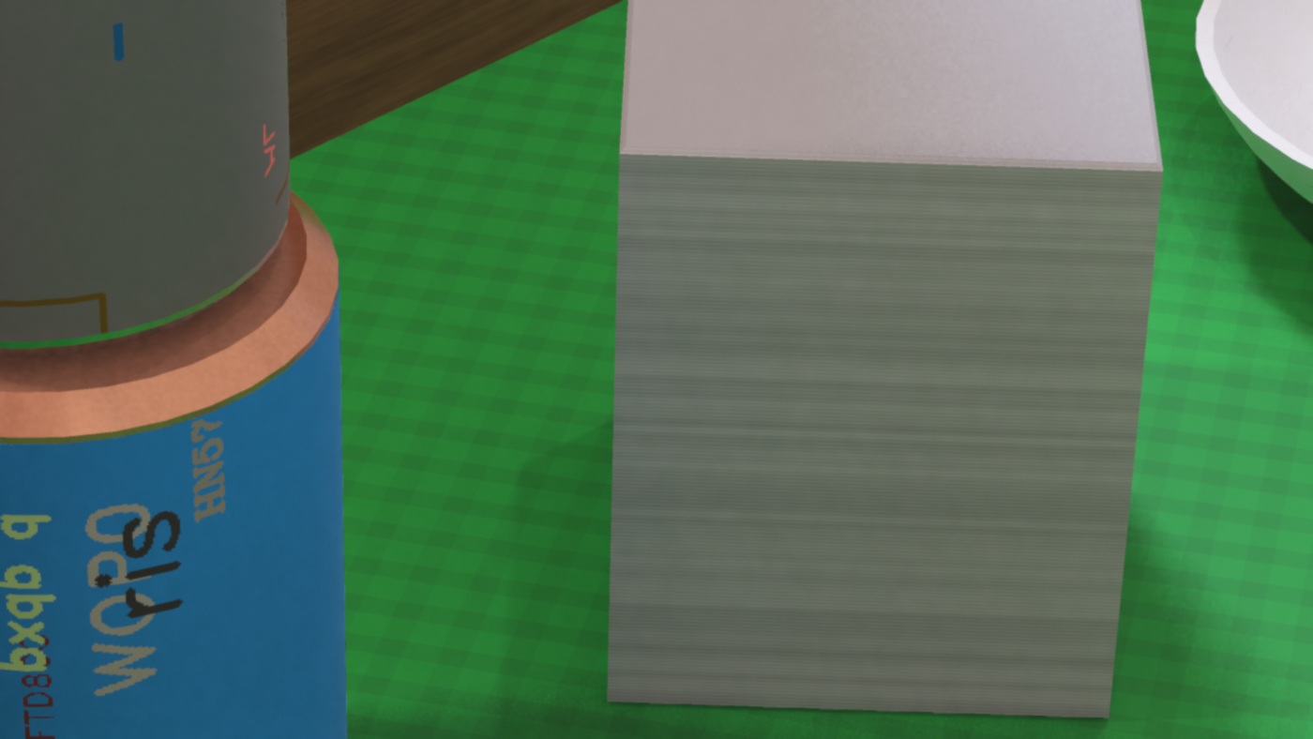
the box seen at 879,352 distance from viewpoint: 66 centimetres
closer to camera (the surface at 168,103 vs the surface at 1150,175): the surface at 168,103
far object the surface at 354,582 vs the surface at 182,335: the surface at 354,582
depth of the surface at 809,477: 67 centimetres
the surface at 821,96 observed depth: 65 centimetres
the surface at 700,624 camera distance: 69 centimetres
